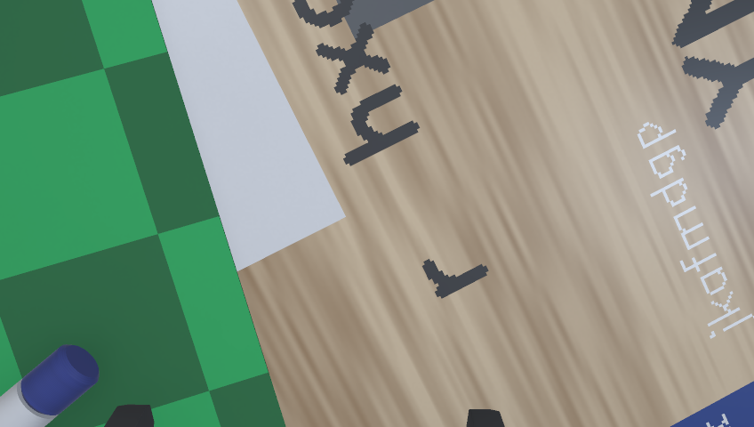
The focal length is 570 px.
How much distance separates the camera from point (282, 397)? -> approx. 12.2 centimetres
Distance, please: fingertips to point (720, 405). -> approx. 9.5 centimetres
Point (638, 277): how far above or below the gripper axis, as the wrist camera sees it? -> 1.6 centimetres up
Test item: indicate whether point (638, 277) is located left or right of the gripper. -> right
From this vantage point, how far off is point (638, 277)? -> approx. 12.7 centimetres
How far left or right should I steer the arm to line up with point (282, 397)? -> 0.7 centimetres to the left
